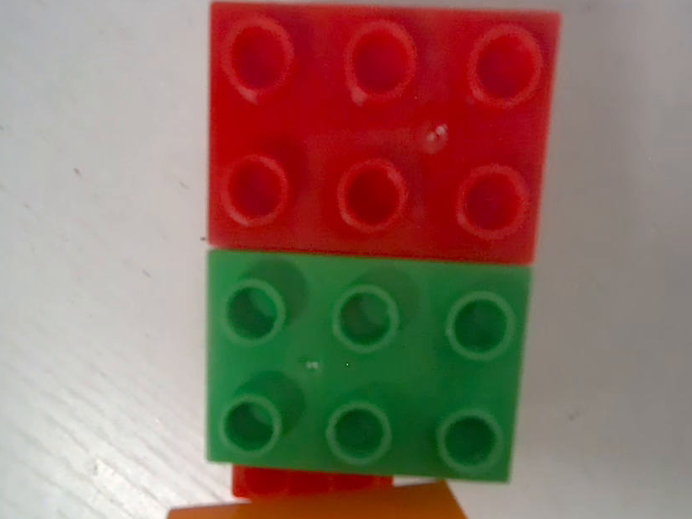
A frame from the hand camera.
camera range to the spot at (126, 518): 12.5 cm
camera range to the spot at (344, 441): 8.2 cm
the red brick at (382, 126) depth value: 7.9 cm
